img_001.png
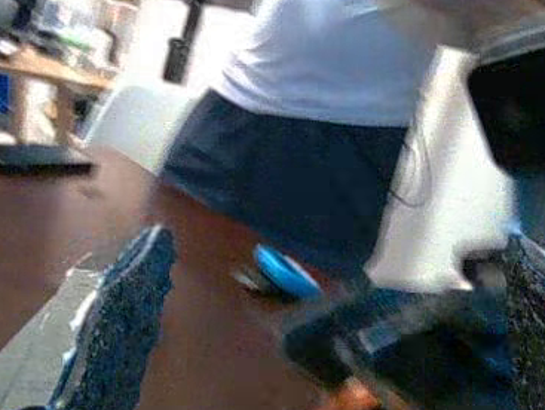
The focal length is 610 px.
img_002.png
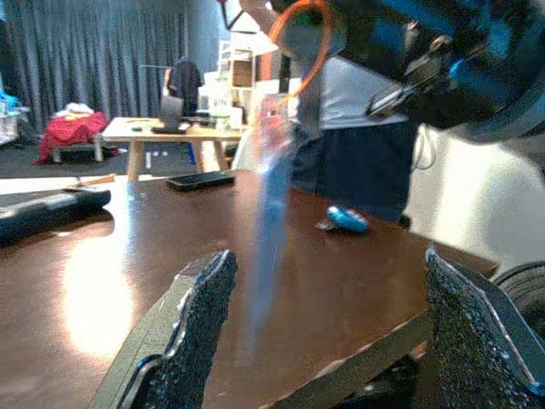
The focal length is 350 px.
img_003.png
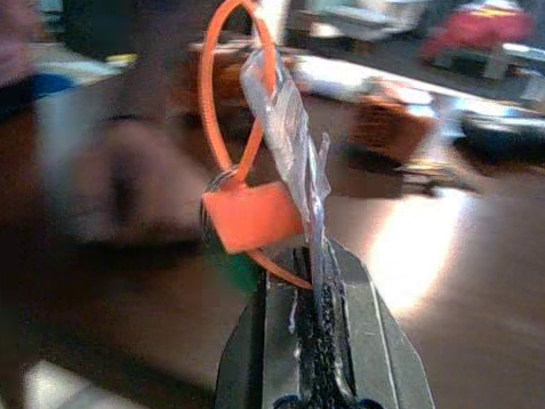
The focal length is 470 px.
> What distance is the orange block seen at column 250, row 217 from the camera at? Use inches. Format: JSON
{"estimate_in": 3.6}
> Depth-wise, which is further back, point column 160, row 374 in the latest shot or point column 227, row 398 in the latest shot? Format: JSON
{"estimate": "point column 160, row 374 in the latest shot"}
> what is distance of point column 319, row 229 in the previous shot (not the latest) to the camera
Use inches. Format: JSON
{"estimate_in": 23.0}
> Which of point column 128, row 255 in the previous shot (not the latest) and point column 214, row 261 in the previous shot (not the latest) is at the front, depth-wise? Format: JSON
{"estimate": "point column 214, row 261 in the previous shot (not the latest)"}
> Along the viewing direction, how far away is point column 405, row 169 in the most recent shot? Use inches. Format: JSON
{"estimate_in": 19.9}
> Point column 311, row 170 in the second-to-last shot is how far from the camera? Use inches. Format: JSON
{"estimate_in": 34.0}
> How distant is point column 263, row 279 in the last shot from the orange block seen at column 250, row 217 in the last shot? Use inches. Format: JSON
{"estimate_in": 0.5}
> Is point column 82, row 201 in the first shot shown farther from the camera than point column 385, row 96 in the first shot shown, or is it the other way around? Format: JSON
{"estimate": "point column 385, row 96 in the first shot shown"}
